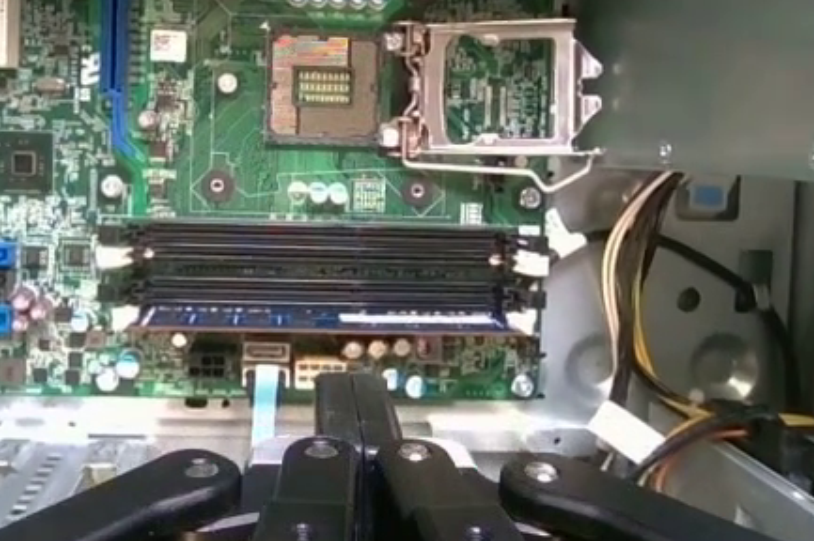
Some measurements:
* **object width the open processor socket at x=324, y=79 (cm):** 4.1
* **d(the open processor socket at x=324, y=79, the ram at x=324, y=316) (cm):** 8.7
